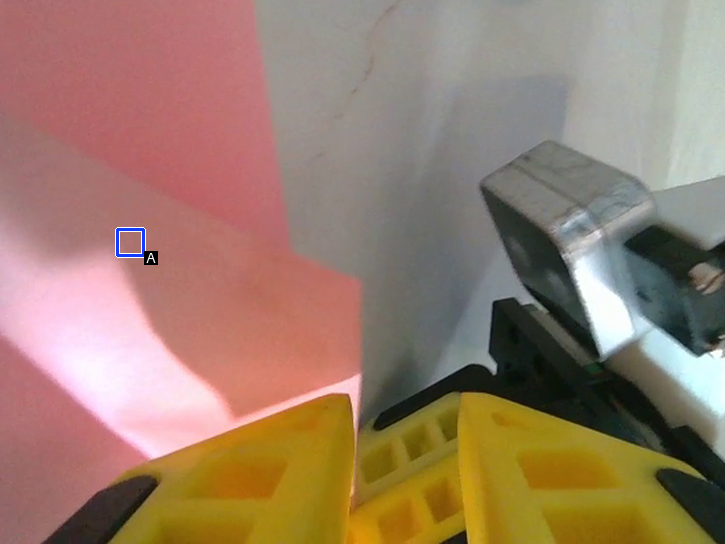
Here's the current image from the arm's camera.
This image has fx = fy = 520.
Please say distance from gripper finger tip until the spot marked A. The spot marked A is 0.058 m away.
